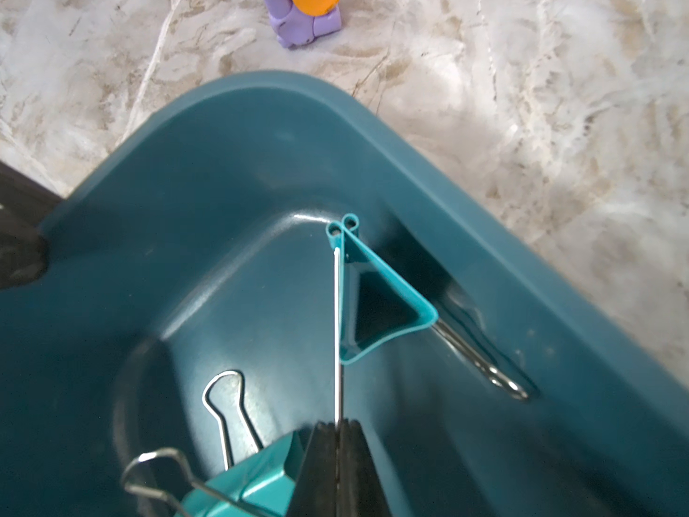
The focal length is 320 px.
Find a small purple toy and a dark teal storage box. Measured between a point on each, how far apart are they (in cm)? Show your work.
Small purple toy: at (300, 28), depth: about 16.2 cm
Dark teal storage box: at (187, 283), depth: about 13.9 cm
Difference across the image: about 12.8 cm
Depth difference = 16.2 - 13.9 = 2.3 cm
Distance = sqrt(difference across the image^2 + depth difference^2) = sqrt(12.8^2 + 2.3^2) = 13.0 cm
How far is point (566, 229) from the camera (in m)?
0.117
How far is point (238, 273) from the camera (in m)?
0.143
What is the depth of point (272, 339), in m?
0.133
